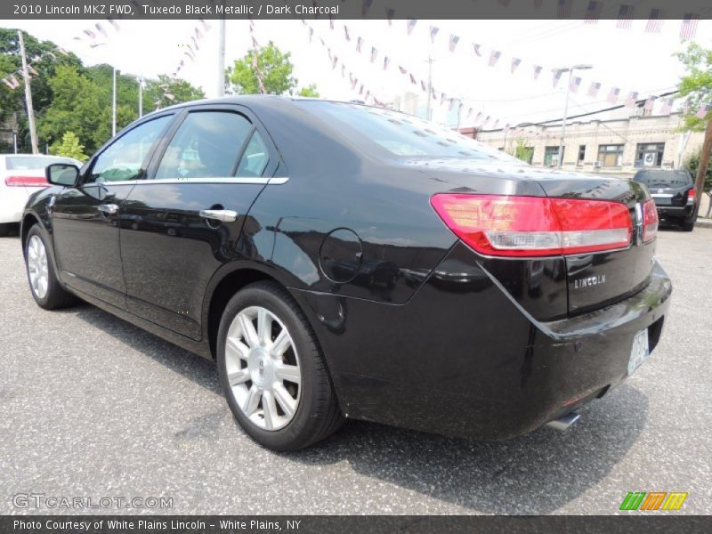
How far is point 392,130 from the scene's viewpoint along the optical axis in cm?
246

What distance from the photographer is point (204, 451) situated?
7.07ft

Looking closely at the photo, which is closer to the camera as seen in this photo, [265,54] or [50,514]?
[50,514]

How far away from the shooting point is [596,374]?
1744 mm

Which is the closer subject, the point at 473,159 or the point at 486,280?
the point at 486,280

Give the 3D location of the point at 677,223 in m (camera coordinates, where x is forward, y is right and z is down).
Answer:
(13.46, 8.71, -1.17)

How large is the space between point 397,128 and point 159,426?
6.11 feet

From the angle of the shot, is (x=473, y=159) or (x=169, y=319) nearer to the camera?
(x=473, y=159)

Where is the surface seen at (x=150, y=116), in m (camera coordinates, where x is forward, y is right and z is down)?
(3.22, -1.33, -0.98)

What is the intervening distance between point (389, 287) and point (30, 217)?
395 cm

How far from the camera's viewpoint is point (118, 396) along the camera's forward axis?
2658mm

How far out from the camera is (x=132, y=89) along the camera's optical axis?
232ft

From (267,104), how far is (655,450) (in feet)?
8.00

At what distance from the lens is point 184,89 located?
4212cm

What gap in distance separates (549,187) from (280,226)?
1029mm

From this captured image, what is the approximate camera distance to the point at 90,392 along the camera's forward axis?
106 inches

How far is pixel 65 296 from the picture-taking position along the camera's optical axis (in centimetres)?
413

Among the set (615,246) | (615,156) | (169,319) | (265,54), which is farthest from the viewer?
(615,156)

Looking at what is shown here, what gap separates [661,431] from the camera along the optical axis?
246cm

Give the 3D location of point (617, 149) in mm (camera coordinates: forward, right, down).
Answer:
(40000, 21007, -9412)

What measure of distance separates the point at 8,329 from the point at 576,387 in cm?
389

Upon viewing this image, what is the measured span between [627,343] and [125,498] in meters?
1.96

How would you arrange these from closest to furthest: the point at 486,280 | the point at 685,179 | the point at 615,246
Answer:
the point at 486,280
the point at 615,246
the point at 685,179
